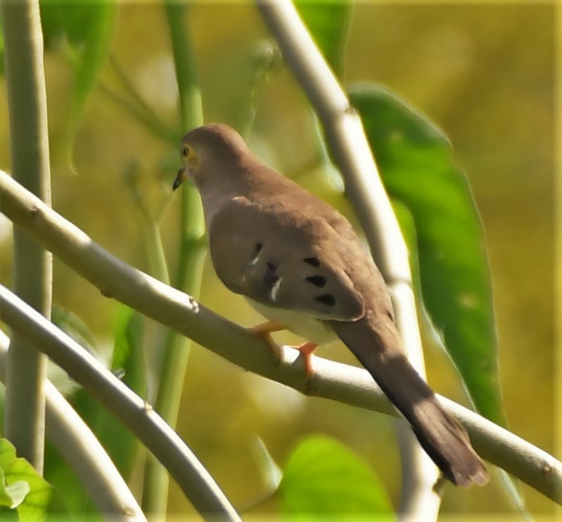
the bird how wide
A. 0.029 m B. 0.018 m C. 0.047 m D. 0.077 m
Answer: C. 0.047 m
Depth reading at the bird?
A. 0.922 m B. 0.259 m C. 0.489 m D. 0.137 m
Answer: C. 0.489 m
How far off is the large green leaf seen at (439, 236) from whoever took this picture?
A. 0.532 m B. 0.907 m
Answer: A. 0.532 m
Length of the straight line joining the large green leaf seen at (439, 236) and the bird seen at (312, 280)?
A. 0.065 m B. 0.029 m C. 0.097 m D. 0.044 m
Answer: A. 0.065 m
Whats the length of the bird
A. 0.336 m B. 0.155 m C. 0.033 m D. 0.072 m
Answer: B. 0.155 m
